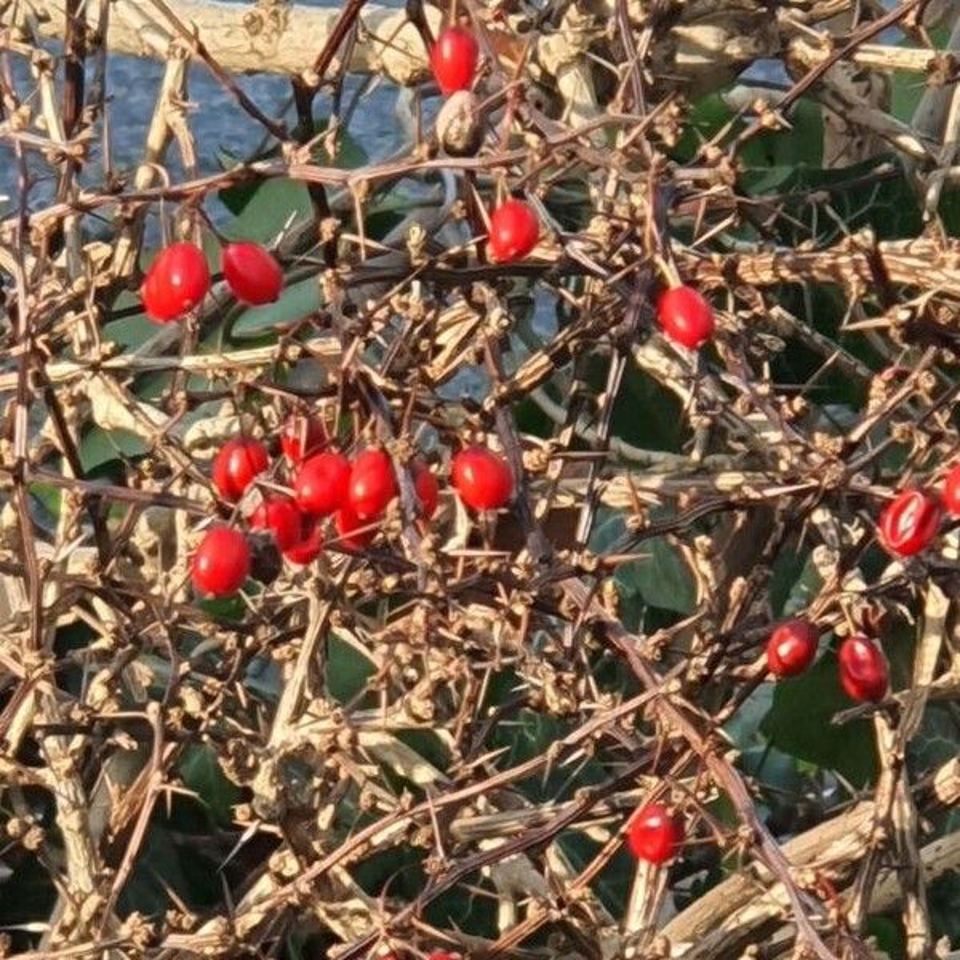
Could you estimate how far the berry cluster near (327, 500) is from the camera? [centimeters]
37.5 centimeters
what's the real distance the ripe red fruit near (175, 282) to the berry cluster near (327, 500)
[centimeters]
3.1 centimeters
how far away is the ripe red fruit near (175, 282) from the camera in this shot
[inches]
15.1 inches
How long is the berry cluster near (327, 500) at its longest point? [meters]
0.034 meters
